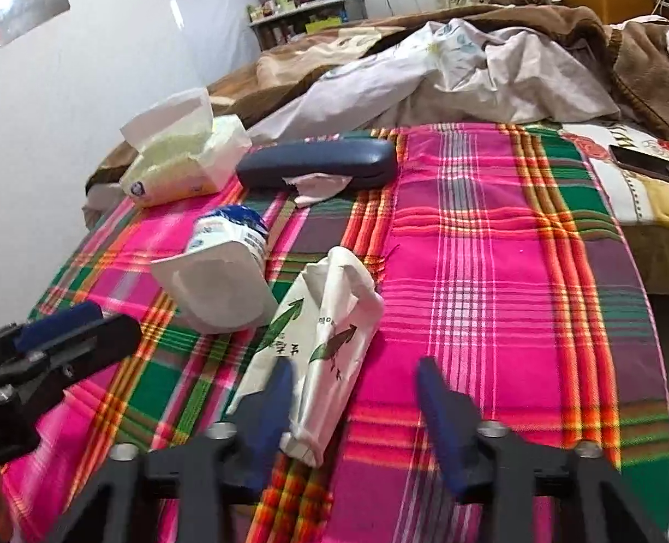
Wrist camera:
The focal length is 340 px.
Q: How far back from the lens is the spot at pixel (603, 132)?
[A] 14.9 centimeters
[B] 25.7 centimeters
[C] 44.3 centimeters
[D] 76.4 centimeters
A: [C]
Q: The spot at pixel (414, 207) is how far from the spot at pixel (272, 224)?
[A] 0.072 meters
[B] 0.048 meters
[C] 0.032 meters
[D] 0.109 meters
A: [D]
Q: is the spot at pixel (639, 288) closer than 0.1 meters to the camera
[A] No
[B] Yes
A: [A]
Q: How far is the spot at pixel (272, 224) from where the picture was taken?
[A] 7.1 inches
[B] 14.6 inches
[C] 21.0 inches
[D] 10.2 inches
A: [D]
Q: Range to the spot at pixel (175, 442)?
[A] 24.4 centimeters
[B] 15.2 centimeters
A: [B]
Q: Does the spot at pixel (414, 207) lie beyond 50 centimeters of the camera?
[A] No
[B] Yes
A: [A]
